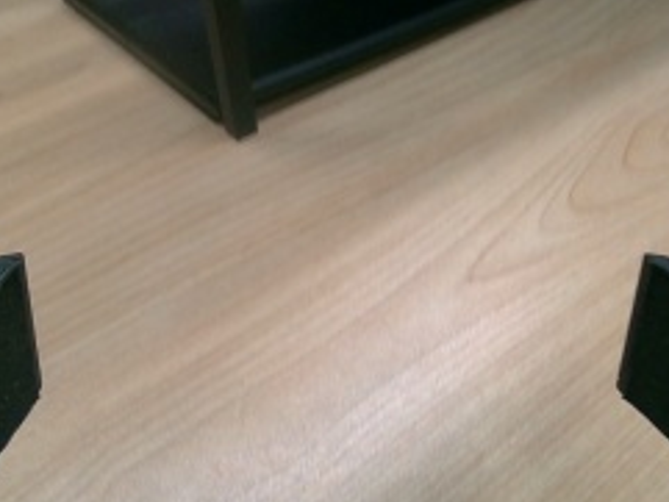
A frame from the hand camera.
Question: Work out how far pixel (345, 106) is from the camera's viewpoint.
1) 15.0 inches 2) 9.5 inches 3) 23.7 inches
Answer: 2

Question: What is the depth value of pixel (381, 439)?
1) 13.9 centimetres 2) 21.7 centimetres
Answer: 1

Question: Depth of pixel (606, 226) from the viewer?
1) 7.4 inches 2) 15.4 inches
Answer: 1

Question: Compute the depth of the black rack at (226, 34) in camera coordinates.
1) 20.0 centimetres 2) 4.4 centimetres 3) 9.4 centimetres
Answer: 1

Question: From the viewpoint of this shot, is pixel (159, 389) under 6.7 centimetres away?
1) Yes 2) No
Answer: 2

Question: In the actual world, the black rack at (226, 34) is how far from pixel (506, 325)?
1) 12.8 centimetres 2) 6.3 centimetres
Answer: 1

